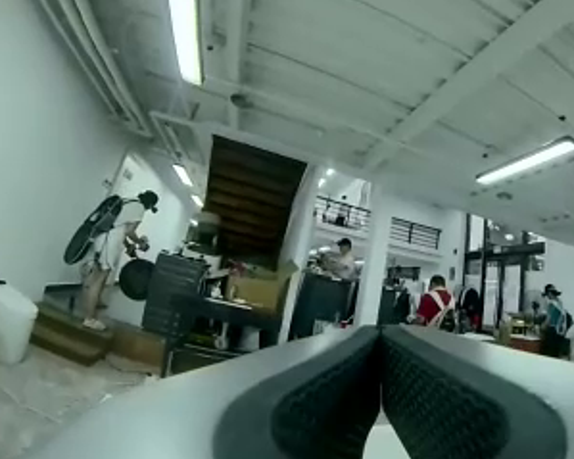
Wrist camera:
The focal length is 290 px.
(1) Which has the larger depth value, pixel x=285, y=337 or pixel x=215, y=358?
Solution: Pixel x=285, y=337.
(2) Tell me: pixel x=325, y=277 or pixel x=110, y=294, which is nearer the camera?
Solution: Pixel x=325, y=277.
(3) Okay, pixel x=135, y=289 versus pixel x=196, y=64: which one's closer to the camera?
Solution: Pixel x=196, y=64.
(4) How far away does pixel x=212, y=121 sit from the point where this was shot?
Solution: 3.25 m.
